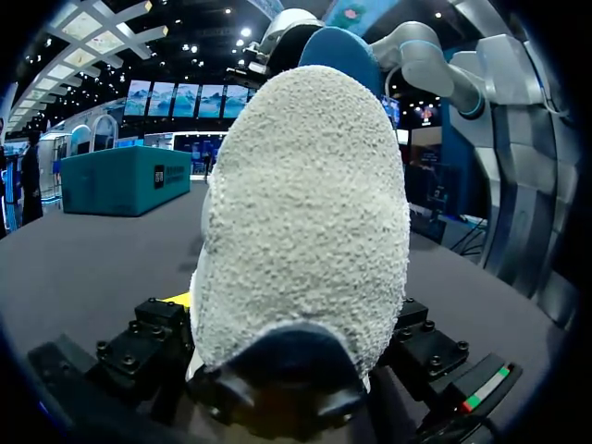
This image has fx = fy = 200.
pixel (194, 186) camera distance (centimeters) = 77.5
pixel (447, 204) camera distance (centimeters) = 168.8
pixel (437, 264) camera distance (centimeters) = 23.5
